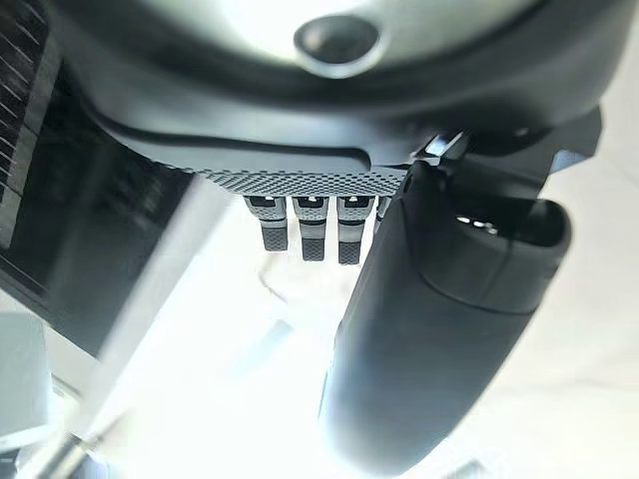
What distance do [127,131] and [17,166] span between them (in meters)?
0.474

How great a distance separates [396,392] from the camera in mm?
80

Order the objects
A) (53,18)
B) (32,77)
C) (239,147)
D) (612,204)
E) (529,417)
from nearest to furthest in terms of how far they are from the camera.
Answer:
1. (53,18)
2. (239,147)
3. (32,77)
4. (612,204)
5. (529,417)

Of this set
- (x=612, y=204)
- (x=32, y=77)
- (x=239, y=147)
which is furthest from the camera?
(x=612, y=204)

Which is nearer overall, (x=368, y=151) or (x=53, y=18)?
(x=53, y=18)

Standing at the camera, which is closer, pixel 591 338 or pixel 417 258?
pixel 417 258

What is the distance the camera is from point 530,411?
63.4 centimetres

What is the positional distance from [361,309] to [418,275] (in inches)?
0.86

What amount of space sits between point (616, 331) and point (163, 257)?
738mm

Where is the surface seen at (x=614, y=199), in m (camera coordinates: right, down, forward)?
(0.439, -0.082, 0.474)

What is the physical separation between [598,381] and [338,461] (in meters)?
0.721

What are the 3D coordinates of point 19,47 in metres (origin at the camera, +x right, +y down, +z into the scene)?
(-0.341, -0.221, 0.316)

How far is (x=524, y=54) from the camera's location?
4.5 cm

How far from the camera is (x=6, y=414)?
0.645ft

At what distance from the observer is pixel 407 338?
73 mm

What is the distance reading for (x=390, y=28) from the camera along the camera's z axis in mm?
45

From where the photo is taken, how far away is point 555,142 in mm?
55

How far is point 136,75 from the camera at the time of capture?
0.049m

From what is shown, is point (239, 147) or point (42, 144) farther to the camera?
point (42, 144)

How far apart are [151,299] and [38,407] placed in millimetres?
166

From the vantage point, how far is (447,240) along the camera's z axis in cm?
6.2

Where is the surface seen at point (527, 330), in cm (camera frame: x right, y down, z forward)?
(36.4, 15.0, 57.4)

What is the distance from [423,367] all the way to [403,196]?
0.138 feet
